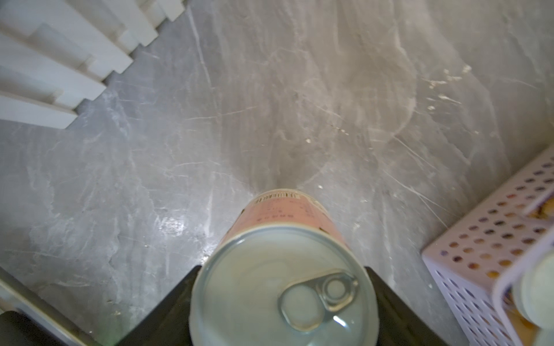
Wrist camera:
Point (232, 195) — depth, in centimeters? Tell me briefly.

The distance between the lens and point (232, 195) is 21 centimeters.

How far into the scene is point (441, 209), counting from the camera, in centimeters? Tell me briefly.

Measured from the camera, point (441, 209) is 24 centimeters away.

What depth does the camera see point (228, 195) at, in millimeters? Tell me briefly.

The distance from the camera to point (228, 195) is 205 millimeters.

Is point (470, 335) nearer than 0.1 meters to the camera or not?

No

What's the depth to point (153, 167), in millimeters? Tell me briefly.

Measured from the camera, point (153, 167) is 196 millimeters away.

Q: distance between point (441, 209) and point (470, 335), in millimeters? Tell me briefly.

Between point (441, 209) and point (470, 335), the distance is 136 millimeters.

